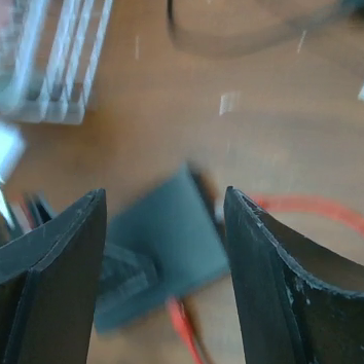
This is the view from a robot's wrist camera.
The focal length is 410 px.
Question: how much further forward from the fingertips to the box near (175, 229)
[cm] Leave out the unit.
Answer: 8.9

